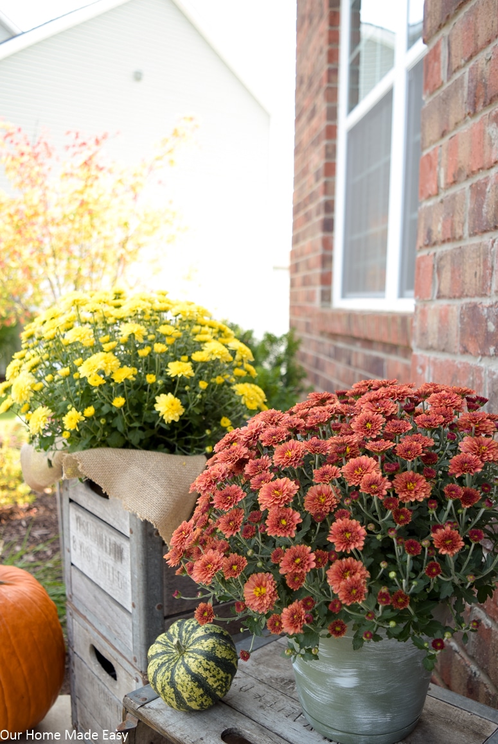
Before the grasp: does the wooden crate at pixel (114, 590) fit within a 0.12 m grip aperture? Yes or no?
no
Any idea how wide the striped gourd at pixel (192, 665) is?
~0.13 m
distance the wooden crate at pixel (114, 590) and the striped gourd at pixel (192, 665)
~0.41 m
